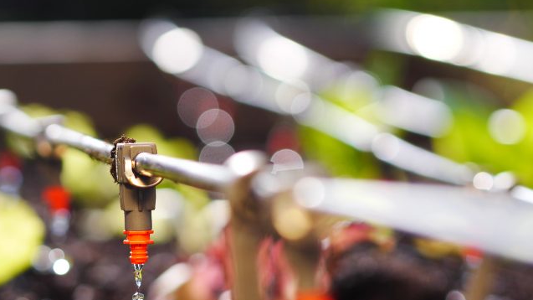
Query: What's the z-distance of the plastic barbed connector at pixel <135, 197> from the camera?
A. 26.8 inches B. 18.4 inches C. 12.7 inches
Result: C
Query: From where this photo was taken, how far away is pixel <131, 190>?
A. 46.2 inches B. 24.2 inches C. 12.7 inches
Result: C
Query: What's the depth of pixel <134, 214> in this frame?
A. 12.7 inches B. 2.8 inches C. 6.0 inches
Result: A
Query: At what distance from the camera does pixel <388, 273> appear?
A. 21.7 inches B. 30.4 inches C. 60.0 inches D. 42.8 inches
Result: A
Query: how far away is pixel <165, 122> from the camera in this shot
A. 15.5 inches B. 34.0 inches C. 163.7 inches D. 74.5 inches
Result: B
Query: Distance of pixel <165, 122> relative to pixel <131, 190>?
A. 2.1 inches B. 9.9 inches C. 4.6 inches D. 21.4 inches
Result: D
